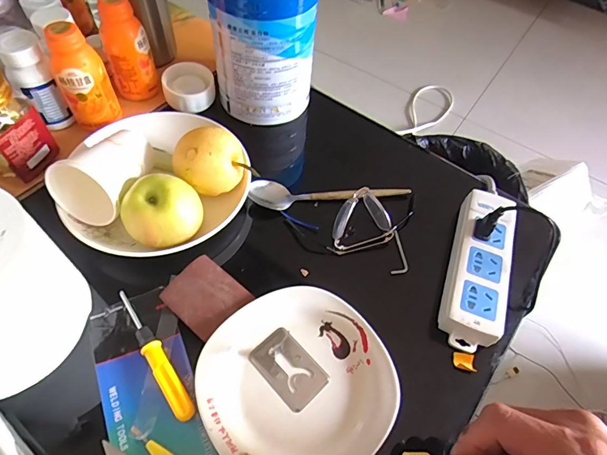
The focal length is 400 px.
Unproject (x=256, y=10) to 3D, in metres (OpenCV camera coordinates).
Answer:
(-0.049, -0.229, 0.423)

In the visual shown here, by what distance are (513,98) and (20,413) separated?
5.869ft

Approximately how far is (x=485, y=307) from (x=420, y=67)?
4.086 ft

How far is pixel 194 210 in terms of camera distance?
40.7 centimetres

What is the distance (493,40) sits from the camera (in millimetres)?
1394

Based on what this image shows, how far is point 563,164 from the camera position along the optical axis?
998 millimetres

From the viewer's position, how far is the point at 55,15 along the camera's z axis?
1.493 ft

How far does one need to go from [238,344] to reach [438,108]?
41.03 inches

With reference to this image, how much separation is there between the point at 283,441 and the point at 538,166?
3.195 ft

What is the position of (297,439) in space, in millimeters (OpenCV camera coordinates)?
(-5, 175, 330)

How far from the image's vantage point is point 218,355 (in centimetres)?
35.7

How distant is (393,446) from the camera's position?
1.455 ft

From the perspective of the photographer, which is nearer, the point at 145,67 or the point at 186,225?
the point at 186,225

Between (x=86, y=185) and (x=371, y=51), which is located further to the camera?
(x=371, y=51)

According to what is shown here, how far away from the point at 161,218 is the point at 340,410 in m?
0.237

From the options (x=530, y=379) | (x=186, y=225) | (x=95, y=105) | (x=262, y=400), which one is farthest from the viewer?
(x=530, y=379)

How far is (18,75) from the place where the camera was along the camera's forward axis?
1.421ft

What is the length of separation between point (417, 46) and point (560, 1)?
439 millimetres

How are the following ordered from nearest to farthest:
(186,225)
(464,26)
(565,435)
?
(565,435) → (186,225) → (464,26)

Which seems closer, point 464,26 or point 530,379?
point 530,379

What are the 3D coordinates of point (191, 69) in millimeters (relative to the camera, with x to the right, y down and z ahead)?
(-148, -208, 529)

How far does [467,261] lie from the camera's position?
1.341 feet

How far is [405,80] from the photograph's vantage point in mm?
1455
